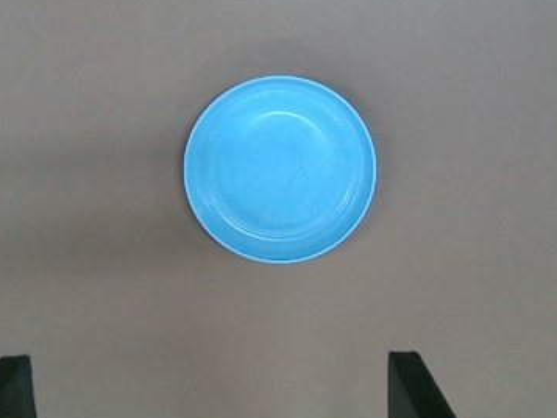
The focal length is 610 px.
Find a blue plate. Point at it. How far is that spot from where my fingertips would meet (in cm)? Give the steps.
Where the fingertips would meet: pixel (210, 364), depth ≈ 16.4 cm
Blue plate: pixel (280, 169), depth ≈ 64.1 cm
Ahead = object depth − fingertip depth = 64.1 − 16.4 = 47.7 cm
Right of the fingertips ≈ 4.3 cm
Down from the fingertips ≈ -3.4 cm
Total distance = √(ahead² + right² + down²) = √(47.7² + 4.3² + (-3.4)²) = 48.0 cm
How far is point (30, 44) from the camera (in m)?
0.63
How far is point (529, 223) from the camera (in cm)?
64.8
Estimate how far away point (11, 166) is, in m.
0.65
